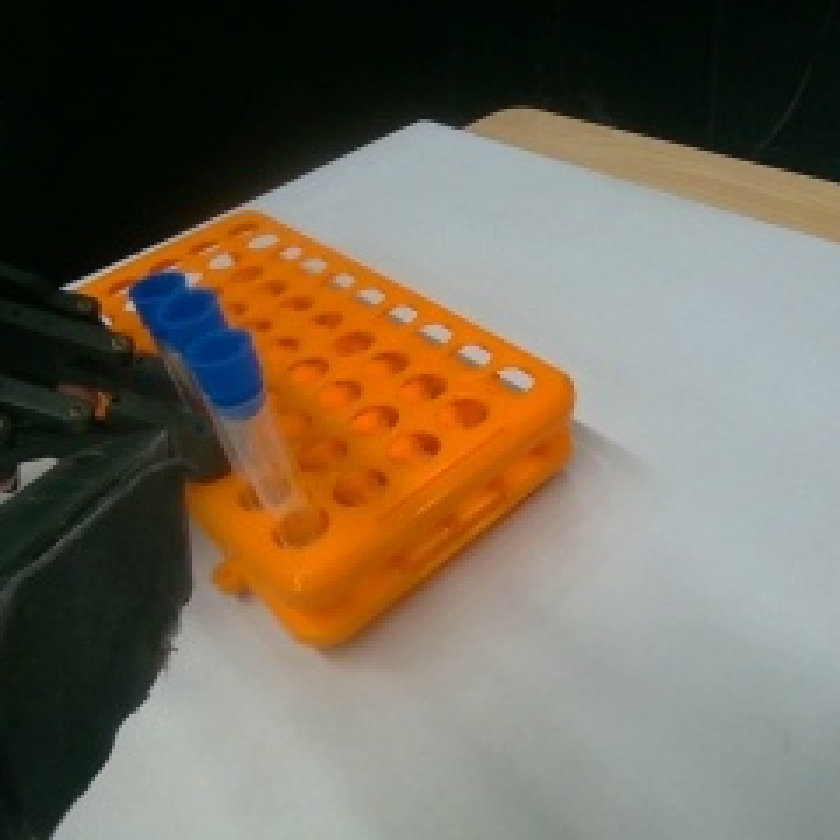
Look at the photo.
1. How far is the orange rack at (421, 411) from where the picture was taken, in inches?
It's roughly 10.4 in from the lens.
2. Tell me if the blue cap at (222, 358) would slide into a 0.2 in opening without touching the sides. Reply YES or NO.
NO
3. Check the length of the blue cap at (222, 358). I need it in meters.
I'd say 0.022 m.
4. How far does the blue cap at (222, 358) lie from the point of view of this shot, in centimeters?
Roughly 19.1 cm.
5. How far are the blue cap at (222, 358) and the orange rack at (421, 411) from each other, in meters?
About 0.088 m.
